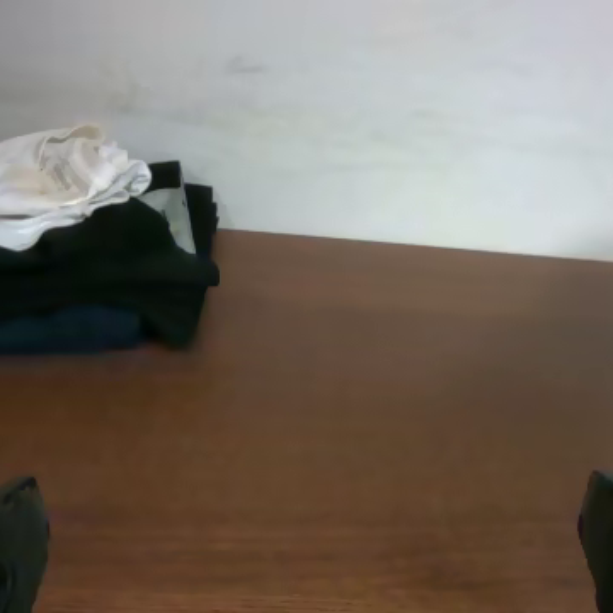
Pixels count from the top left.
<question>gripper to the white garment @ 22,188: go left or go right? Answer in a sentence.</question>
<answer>Aligning the TCP with the white garment @ 22,188 requires a shift to the left.</answer>
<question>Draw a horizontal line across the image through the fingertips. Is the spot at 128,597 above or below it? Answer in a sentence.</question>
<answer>In the image, the spot at 128,597 is below the fingertips.</answer>
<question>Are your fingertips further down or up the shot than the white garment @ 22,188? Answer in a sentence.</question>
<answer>The fingertips are further down in the shot.</answer>
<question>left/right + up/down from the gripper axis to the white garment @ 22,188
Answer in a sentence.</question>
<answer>The in-plane displacement from the gripper axis to the white garment @ 22,188 amounts to 229 millimetres left and 31 millimetres down.</answer>
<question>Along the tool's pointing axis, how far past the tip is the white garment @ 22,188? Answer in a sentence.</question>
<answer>The approach-axis offset between the TCP and the white garment @ 22,188 is 350 millimetres.</answer>
